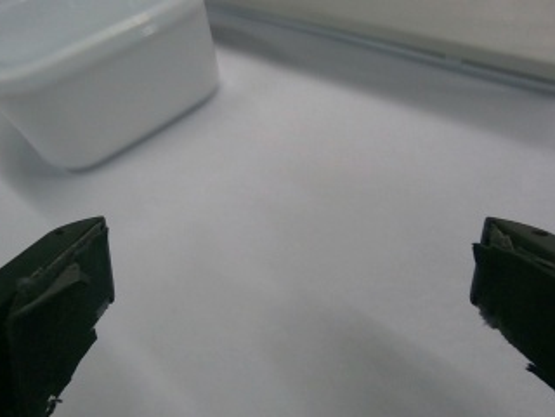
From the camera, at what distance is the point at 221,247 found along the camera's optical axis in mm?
163

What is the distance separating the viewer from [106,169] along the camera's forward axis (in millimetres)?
202

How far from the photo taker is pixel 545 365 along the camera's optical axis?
72 millimetres

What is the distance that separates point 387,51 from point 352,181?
0.108 m

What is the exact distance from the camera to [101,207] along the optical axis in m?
0.185

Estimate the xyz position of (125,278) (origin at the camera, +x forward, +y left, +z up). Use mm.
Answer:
(158, 65, -30)

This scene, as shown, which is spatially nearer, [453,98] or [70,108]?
[70,108]

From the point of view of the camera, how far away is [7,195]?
0.647ft

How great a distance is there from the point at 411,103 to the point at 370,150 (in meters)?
0.042

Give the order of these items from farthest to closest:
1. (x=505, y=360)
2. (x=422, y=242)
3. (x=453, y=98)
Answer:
(x=453, y=98)
(x=422, y=242)
(x=505, y=360)

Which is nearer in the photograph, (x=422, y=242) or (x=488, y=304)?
(x=488, y=304)

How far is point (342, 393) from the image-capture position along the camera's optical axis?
124 millimetres

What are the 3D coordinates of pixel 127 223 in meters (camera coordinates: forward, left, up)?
(0.177, 0.072, -0.007)

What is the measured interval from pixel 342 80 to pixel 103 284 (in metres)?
0.187

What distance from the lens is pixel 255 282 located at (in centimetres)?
15.1

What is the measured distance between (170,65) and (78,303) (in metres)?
0.158

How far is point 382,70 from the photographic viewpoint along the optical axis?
227mm

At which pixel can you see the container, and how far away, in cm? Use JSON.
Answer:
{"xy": [82, 79], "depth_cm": 17.1}
